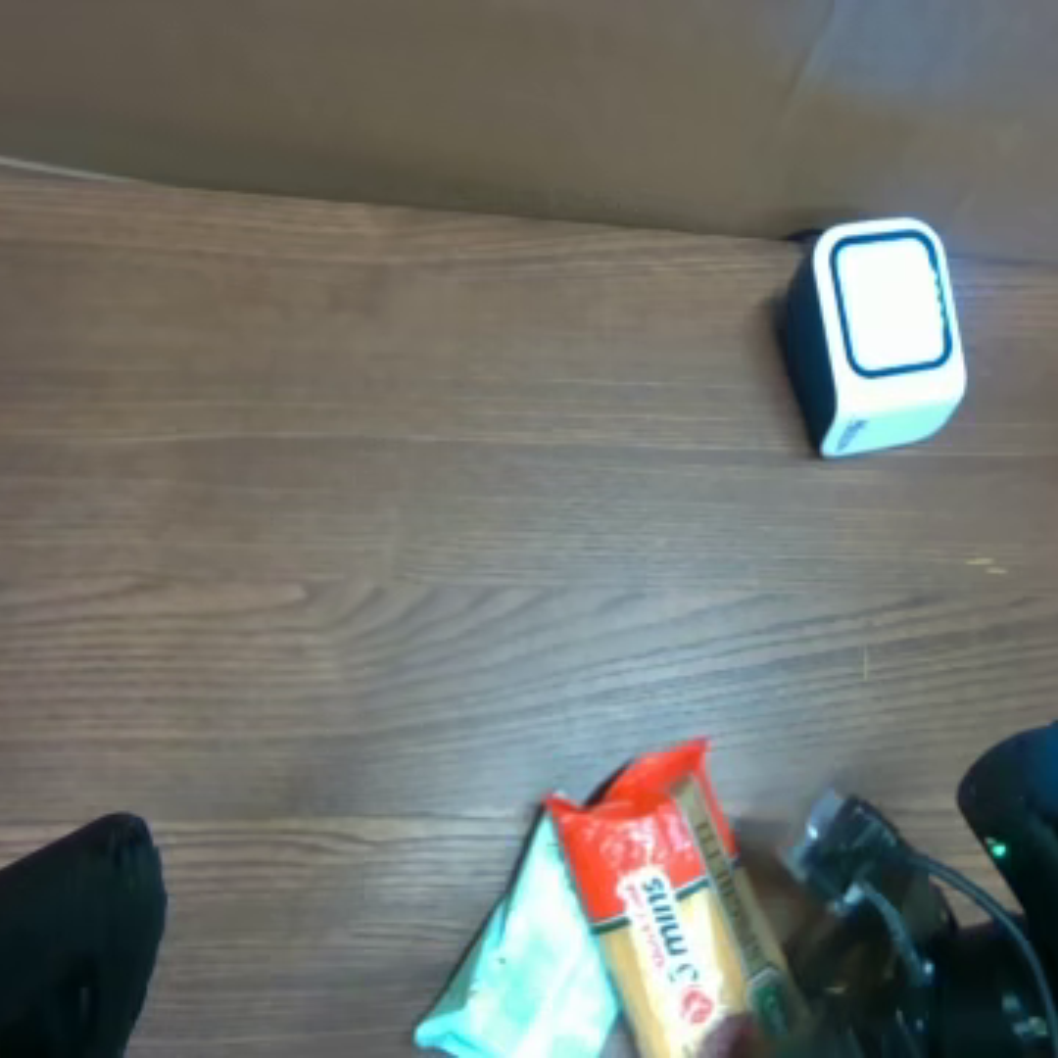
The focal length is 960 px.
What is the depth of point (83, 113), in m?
0.55
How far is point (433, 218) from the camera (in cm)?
61.7
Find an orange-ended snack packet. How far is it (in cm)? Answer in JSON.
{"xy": [650, 847], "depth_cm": 47.7}
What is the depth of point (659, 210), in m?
0.64
